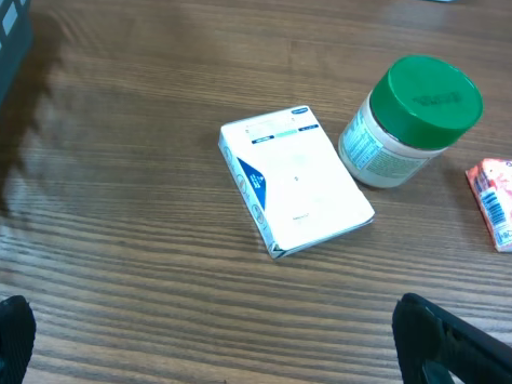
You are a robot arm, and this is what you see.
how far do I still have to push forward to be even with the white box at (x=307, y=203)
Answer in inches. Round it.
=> about 6 in
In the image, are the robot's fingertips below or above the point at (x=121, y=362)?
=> above
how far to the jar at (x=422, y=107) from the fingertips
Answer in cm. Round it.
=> about 21 cm
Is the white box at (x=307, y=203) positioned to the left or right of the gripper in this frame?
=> right
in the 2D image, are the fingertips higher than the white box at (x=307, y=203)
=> no
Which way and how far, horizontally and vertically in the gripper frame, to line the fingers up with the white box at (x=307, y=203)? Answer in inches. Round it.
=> 3 in right / 2 in down
